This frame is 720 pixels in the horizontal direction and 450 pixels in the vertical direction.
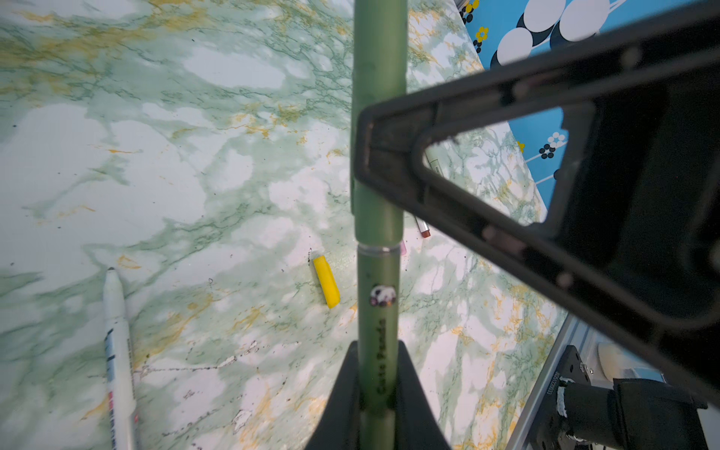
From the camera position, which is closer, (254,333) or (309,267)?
(254,333)

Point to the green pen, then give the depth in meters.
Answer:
[377, 311], 0.064 meters

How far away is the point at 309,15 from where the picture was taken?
311mm

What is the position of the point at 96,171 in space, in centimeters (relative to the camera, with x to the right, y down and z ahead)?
(-18.0, -2.2, 16.1)

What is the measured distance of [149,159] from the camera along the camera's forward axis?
179 millimetres

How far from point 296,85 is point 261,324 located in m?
0.220

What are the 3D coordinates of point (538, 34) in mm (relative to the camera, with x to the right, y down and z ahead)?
(362, -361, 560)

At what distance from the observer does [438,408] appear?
0.255 meters

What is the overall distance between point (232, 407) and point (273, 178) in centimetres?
16.1

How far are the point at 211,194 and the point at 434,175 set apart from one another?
7.86 inches

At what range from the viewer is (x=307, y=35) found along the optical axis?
0.985 ft

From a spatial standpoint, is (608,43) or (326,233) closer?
(608,43)

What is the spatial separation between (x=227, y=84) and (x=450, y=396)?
365 millimetres

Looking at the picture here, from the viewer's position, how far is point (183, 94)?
203 millimetres

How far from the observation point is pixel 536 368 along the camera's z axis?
36.8 cm

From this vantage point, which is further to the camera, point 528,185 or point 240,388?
point 528,185

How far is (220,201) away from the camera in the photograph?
19.7 centimetres

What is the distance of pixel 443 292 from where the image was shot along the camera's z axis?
306 millimetres
